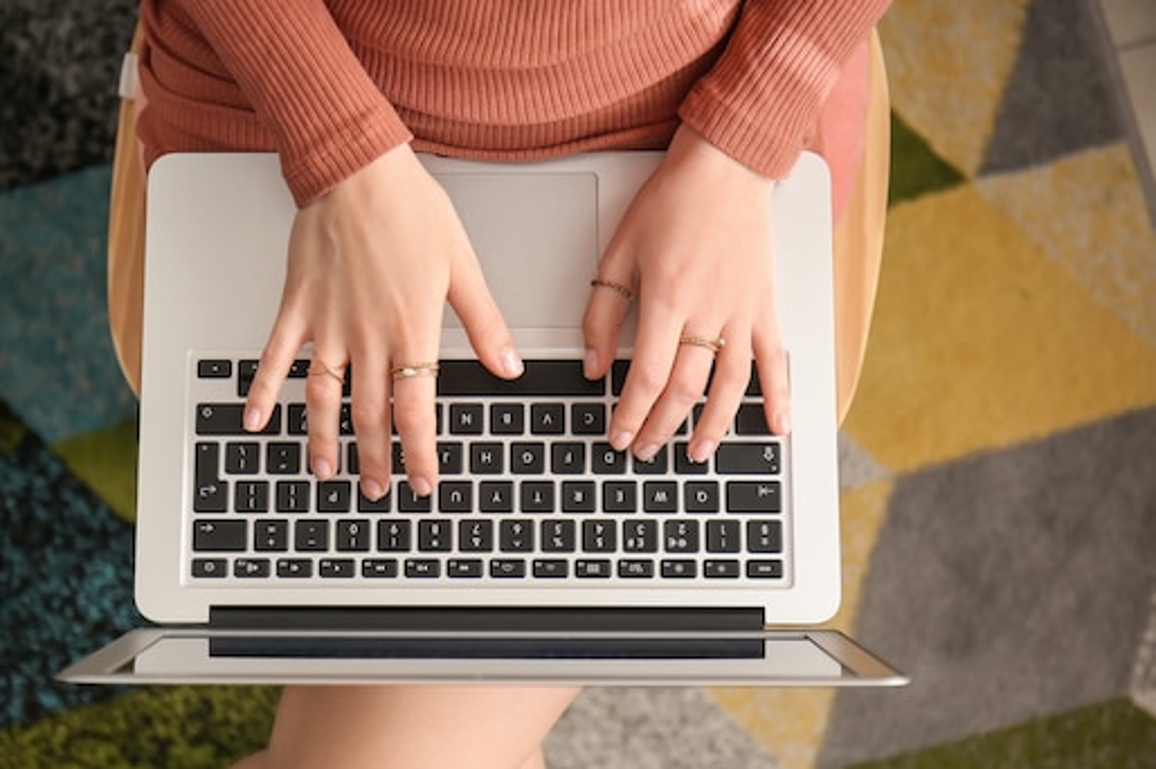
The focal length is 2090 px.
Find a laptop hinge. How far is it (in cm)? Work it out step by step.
Location: (482, 619)
Opposite edges: (208, 619), (761, 619)
Span in pixels = 761 − 208 = 553 px
Real span ≈ 25.5 cm
Depth = focal length × real span ÷ span in pixels = 2090 × 25.5 ÷ 553 = 96.4 cm
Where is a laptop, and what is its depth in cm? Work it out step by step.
Location: (504, 484)
Opposite edges: (140, 437), (835, 511)
Span in pixels = √((835 − 140)² + (511 − 437)²) = 699 px
Real span ≈ 32.5 cm
Depth = focal length × real span ÷ span in pixels = 2090 × 32.5 ÷ 699 = 97.2 cm
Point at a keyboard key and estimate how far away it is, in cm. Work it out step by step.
Location: (518, 387)
Opposite edges: (437, 381), (601, 383)
Span in pixels = √((601 − 437)² + (383 − 381)²) = 164 px
Real span ≈ 7.7 cm
Depth = focal length × real span ÷ span in pixels = 2090 × 7.7 ÷ 164 = 98.1 cm
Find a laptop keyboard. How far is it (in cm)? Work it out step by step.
Location: (486, 493)
Opposite edges: (194, 484), (788, 502)
Span in pixels = √((788 − 194)² + (502 − 484)²) = 594 px
Real span ≈ 27.6 cm
Depth = focal length × real span ÷ span in pixels = 2090 × 27.6 ÷ 594 = 97.1 cm
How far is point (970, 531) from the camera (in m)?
1.397
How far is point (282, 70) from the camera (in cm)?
93.8
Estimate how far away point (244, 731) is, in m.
1.395
